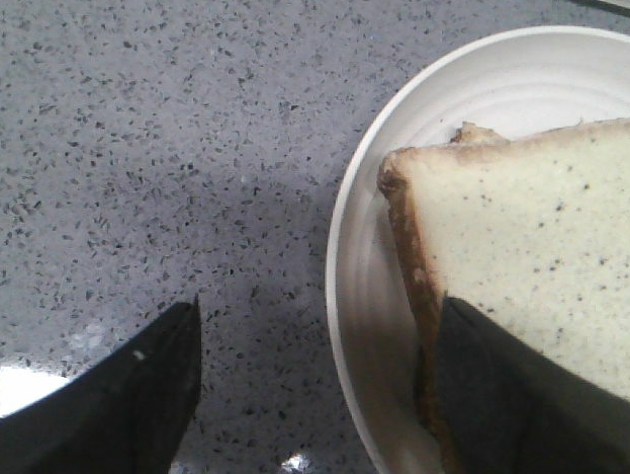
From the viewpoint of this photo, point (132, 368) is 8.2 cm away.
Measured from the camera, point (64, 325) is 16.8 cm away.
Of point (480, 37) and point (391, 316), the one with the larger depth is point (480, 37).
